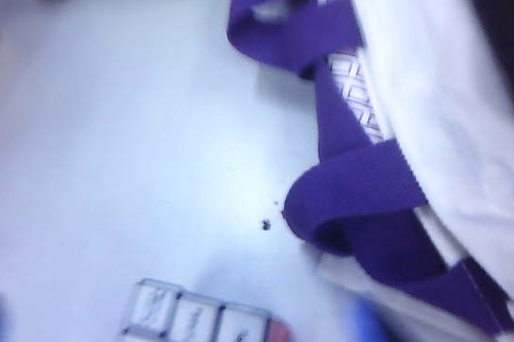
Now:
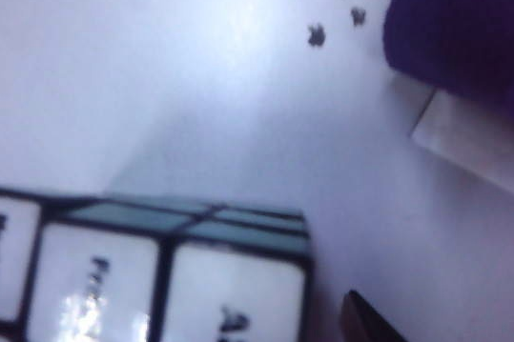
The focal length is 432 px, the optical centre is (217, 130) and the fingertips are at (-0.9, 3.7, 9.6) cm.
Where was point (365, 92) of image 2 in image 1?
[291, 253]
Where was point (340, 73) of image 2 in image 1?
[279, 243]
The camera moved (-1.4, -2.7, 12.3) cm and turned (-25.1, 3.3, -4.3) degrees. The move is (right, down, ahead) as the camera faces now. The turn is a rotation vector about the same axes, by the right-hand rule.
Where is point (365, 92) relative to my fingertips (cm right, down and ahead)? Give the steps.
Match in image 1: (291, 253)
Lens distortion: small
With the camera's turn undone = (291, 253) rotated by (25.1, -3.3, 4.3) degrees = (262, 64)
Shift in x = 262 - 365 = -103 px
Pixels from centre = 262 - 217 = 45 px
Depth = (focal length * move right - pixels from centre * move ahead) / shift = (432 * (-1.4) - 45 * 12.3) / (-103) = (-604.8 - 553.5) / (-103) = -1158.3 / (-103) = 11.2 cm
Right of the camera = (x - centre x) * depth / focal length = (365 - 217) * 11.2 / 432 = 3.8 cm
Down from the camera = (y - centre y) * depth / focal length = (92 - 130) * 11.2 / 432 = -1.0 cm
From the fingertips = (right, down, depth) - fingertips = (3.8, -1.0, 11.2) - (-0.9, 3.7, 9.6) = (4.7, -4.7, 1.6) cm
Would closing now pinch that exact spot? no
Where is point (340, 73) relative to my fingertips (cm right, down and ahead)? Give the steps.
Match in image 1: (279, 243)
Lens distortion: small
With the camera's turn undone = (279, 243) rotated by (25.1, -3.3, 4.3) degrees = (251, 54)
Shift in x = 251 - 340 = -89 px
Pixels from centre = 251 - 217 = 34 px
Depth = (focal length * move right - pixels from centre * move ahead) / shift = (432 * (-1.4) - 34 * 12.3) / (-89) = (-604.8 - 418.2) / (-89) = -1023 / (-89) = 11.5 cm
Right of the camera = (x - centre x) * depth / focal length = (340 - 217) * 11.5 / 432 = 3.3 cm
Down from the camera = (y - centre y) * depth / focal length = (73 - 130) * 11.5 / 432 = -1.5 cm
From the fingertips = (right, down, depth) - fingertips = (3.3, -1.5, 11.5) - (-0.9, 3.7, 9.6) = (4.2, -5.2, 1.9) cm
Would closing now pinch that exact spot? no
